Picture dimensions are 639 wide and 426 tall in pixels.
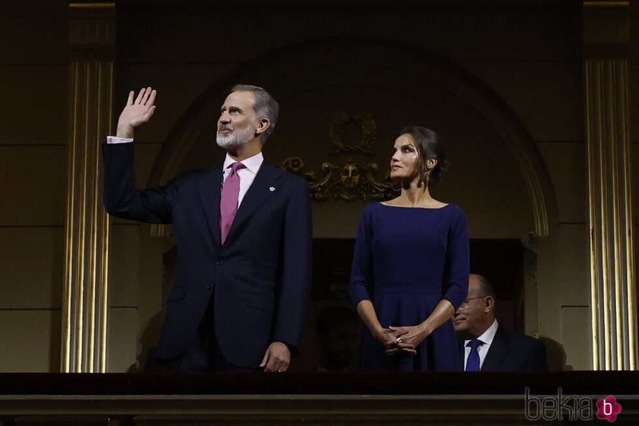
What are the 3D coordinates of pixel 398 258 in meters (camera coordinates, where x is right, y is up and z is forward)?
(0.27, -0.16, 8.35)

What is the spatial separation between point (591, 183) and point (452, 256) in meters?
3.49

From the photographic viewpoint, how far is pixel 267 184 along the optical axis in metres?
8.18

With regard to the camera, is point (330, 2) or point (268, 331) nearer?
point (268, 331)

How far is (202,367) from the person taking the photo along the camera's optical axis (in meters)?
7.69

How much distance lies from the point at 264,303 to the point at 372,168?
180 inches

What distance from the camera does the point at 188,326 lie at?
7738 millimetres

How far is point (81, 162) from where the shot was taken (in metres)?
11.9

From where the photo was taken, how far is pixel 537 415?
21.1 feet

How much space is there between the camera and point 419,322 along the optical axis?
8.26m

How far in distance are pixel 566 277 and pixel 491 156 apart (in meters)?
0.85

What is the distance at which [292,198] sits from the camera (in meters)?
8.12

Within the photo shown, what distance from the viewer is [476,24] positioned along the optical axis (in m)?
12.4

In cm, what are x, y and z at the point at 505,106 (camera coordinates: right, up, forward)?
(94, 54, 1227)

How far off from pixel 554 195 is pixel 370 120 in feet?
3.48

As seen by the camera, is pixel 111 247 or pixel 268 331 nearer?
pixel 268 331

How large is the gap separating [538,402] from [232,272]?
5.44 feet

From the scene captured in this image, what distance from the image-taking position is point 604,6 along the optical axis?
11.8m

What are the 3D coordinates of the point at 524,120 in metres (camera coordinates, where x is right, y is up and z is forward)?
(1.02, 0.46, 12.12)

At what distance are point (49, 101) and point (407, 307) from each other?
14.6 feet
